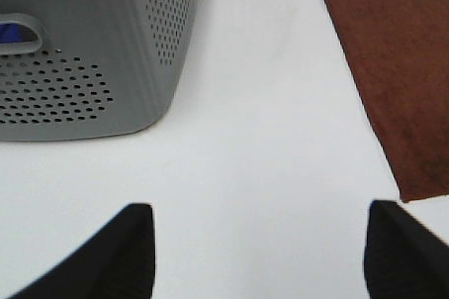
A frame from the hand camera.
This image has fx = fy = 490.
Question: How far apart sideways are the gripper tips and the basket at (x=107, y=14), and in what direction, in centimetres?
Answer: Left: 10.6 cm

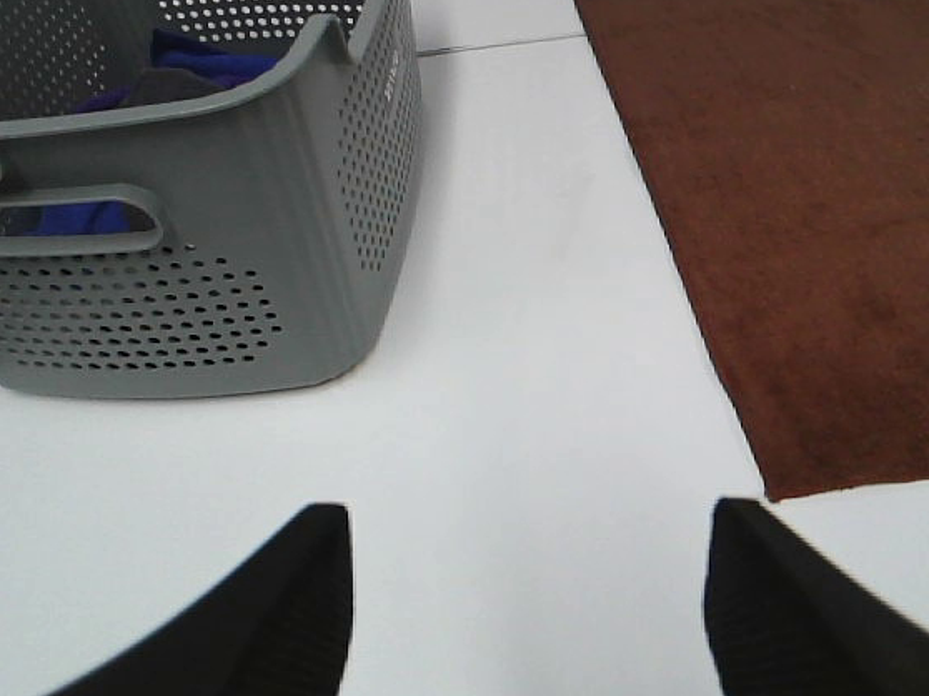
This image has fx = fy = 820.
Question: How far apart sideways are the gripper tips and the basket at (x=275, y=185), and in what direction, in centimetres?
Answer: Left: 10.5 cm

